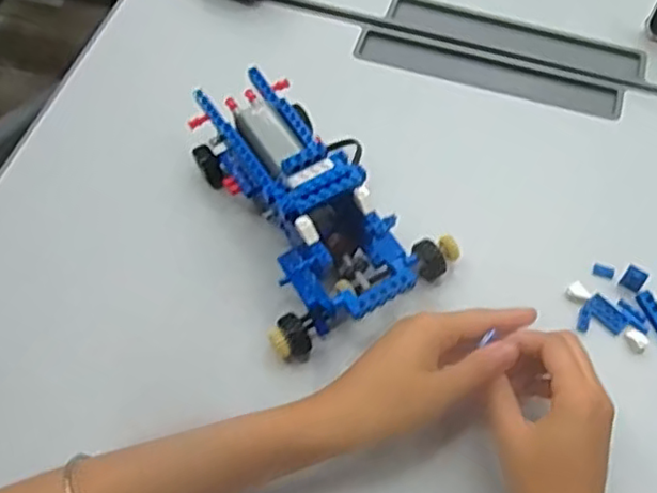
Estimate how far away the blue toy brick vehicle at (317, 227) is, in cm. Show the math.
Endpoints: (248, 70), (386, 302)
Physical size: about 19.7 cm
Size in the image = sqrt((386 - 248)^2 + (302 - 70)^2) = 270 px
Focal length: about 690 px
Depth = focal length * physical size / size in the image = 690 * 19.7 / 270 = 50.3 cm
